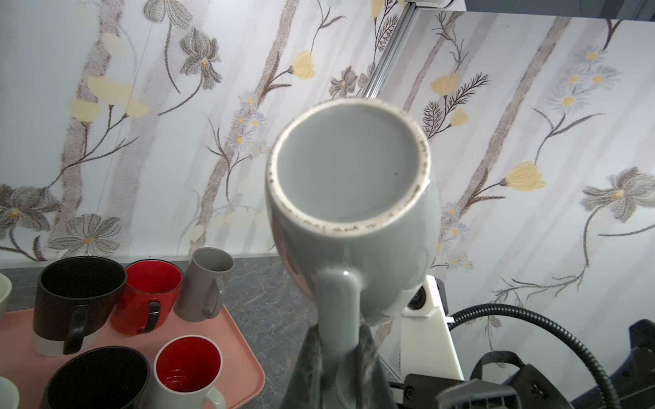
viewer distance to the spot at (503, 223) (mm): 586
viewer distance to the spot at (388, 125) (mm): 68
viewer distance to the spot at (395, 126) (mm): 68
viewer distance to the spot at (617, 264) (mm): 461
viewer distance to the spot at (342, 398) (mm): 66
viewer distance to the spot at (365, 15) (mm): 731
